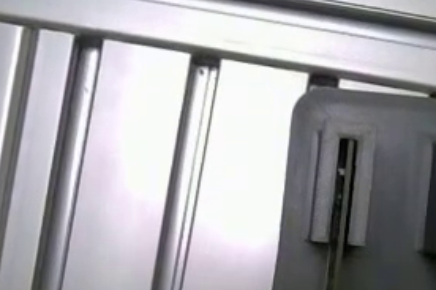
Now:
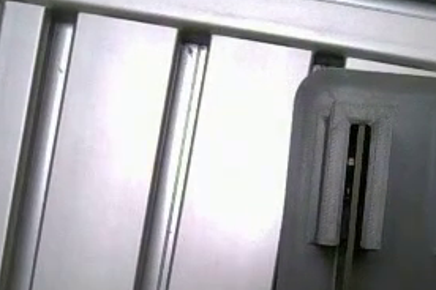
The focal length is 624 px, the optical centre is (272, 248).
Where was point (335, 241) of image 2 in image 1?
[326, 239]
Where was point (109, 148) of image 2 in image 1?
[130, 158]
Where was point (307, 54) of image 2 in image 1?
[304, 75]
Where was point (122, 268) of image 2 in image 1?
[141, 263]
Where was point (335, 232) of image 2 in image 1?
[326, 231]
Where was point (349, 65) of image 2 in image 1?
[342, 85]
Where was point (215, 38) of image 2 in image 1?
[224, 62]
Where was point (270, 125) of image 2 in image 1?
[271, 138]
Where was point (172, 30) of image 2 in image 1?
[186, 55]
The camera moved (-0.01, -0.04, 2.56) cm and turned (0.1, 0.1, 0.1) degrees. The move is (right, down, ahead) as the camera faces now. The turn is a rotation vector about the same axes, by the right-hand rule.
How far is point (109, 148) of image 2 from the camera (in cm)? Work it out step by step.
Same point in image 1: (130, 158)
Lens distortion: small
Corrected for the turn = (130, 158) rotated by (-0.1, -0.1, -0.1) degrees = (129, 159)
Disparity in x = 129 - 109 = 20 px
Pixels from centre = 129 - 272 = -143 px
Depth = (focal length · move right - pixels from centre · move ahead) / disparity = (624 · (-0.01) - (-143) · 2.56) / 20 = (-6.24 - (-366.08)) / 20 = 359.84 / 20 = 18.0 cm
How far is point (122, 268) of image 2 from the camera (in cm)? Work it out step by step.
Same point in image 1: (141, 263)
Lens distortion: small
Corrected for the turn = (141, 263) rotated by (-0.1, -0.1, -0.1) degrees = (140, 264)
Disparity in x = 140 - 122 = 18 px
Pixels from centre = 140 - 272 = -132 px
Depth = (focal length · move right - pixels from centre · move ahead) / disparity = (624 · (-0.01) - (-132) · 2.56) / 18 = (-6.24 - (-337.92)) / 18 = 331.68 / 18 = 18.4 cm
